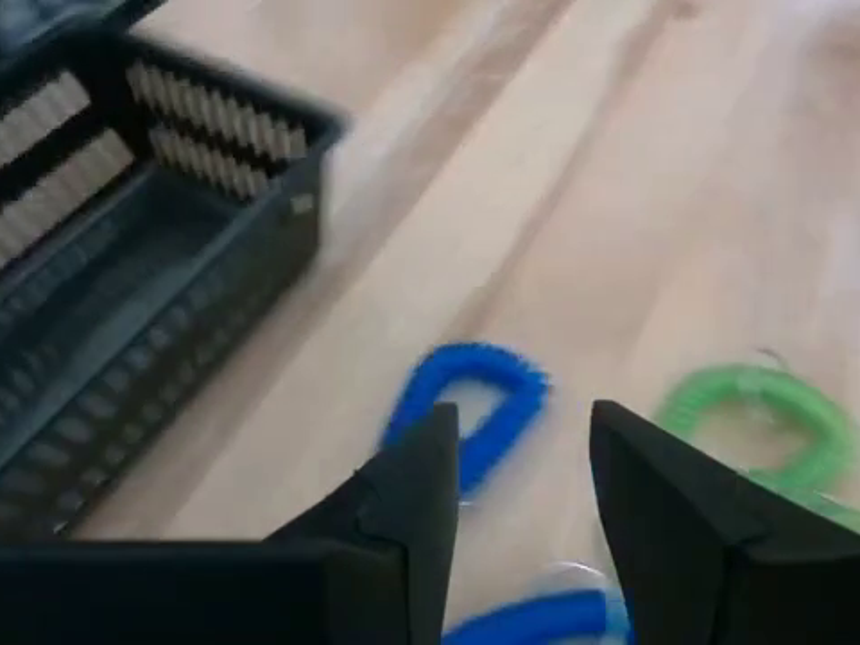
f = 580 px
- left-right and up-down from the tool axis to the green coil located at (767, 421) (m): right by 0.078, then down by 0.030
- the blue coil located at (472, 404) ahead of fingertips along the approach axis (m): 0.061
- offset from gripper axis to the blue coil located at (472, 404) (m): left by 0.009, then down by 0.028
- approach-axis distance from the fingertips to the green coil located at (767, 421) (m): 0.053
